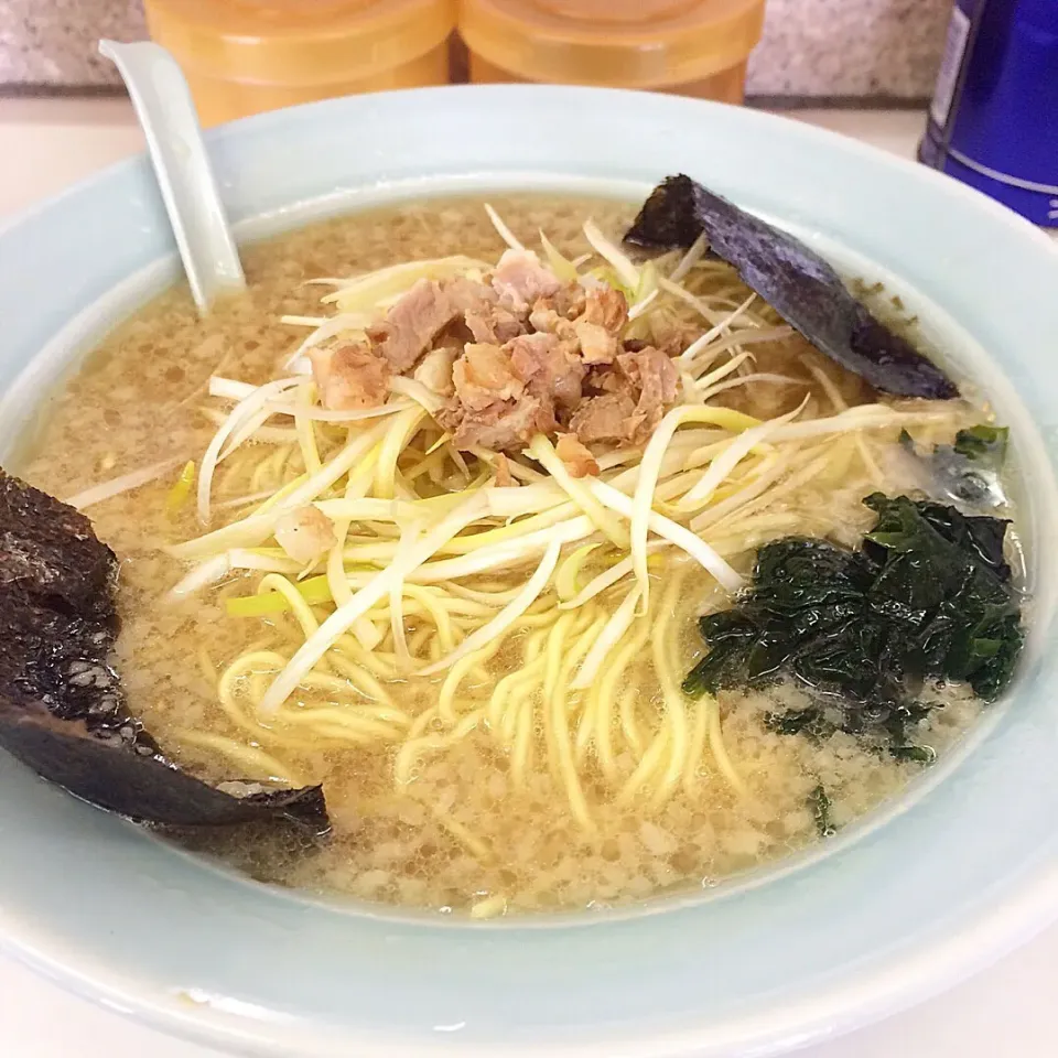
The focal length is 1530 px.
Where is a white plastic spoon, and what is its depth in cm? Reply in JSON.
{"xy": [181, 166], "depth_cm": 36.1}
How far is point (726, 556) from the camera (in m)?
0.311
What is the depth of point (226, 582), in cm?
30.6
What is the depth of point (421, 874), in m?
0.262
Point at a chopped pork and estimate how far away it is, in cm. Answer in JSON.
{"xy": [414, 323], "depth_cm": 32.3}
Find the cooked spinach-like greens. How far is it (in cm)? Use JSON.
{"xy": [872, 622], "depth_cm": 28.9}
